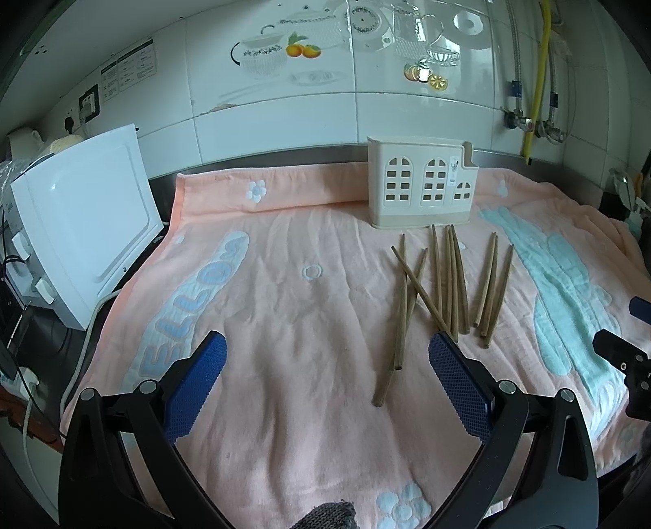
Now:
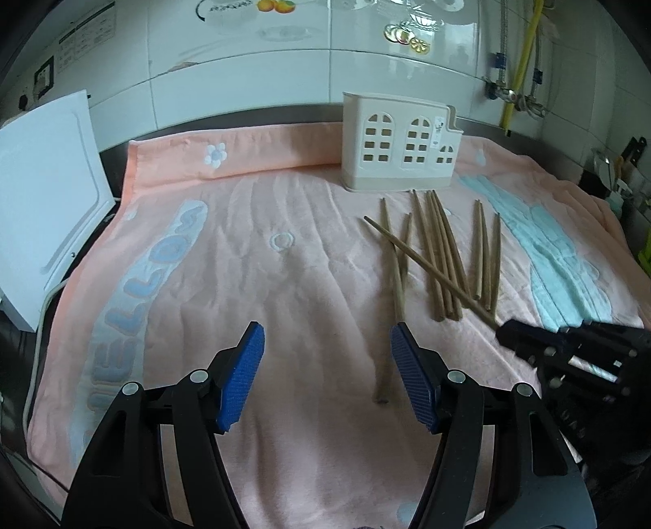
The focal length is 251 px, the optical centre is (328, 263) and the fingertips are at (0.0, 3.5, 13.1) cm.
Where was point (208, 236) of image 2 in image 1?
[250, 264]
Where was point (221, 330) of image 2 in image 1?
[257, 341]
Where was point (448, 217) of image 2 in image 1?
[461, 251]
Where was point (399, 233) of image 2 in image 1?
[413, 267]
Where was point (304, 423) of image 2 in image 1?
[313, 416]
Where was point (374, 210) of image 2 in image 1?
[394, 245]
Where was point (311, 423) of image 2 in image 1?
[318, 417]
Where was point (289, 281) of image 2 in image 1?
[315, 305]
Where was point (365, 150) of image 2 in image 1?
[388, 191]
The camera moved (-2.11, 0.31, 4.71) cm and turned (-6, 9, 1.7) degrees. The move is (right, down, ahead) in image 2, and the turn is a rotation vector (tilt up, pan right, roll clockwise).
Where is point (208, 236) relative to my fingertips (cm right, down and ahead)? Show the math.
Same point in image 1: (250, 264)
Lens distortion: small
Corrected for the turn = (250, 264) rotated by (6, -9, -1.7) degrees = (203, 240)
Shift in x = 203 - 208 = -5 px, too small to triangulate
Depth ≈ 27.4 cm
Right of the camera ≈ -14.2 cm
Down from the camera ≈ -3.2 cm
Offset = (right, down, depth) - fingertips = (-14.2, -3.2, 27.4) - (0.0, 3.5, 13.1) = (-14.2, -6.7, 14.3) cm
Would the fingertips close on that exact spot? no
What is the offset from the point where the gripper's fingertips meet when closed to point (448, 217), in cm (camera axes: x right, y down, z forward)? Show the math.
Same point in image 1: (461, 251)
Lens distortion: too large to triangulate
Depth ≈ 31.2 cm
Right of the camera ≈ 16.5 cm
Down from the camera ≈ -6.2 cm
Offset = (right, down, depth) - fingertips = (16.5, -6.2, 31.2) - (0.0, 3.5, 13.1) = (16.5, -9.7, 18.1) cm
Would the fingertips close on that exact spot? no
